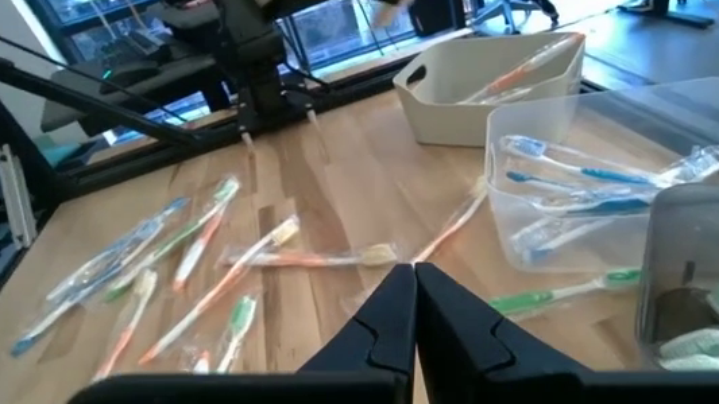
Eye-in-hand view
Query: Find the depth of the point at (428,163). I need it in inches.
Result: Roughly 19.7 in.
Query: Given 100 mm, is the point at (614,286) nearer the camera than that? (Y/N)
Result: N.
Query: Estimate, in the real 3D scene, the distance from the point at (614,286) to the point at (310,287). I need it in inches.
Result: Roughly 9.4 in.
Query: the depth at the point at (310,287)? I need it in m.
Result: Roughly 0.387 m.
